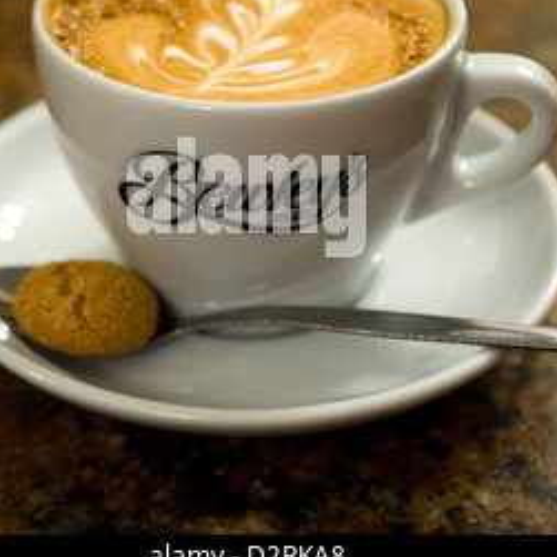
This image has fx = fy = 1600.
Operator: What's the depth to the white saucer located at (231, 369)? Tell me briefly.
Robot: Roughly 34cm from the viewpoint.
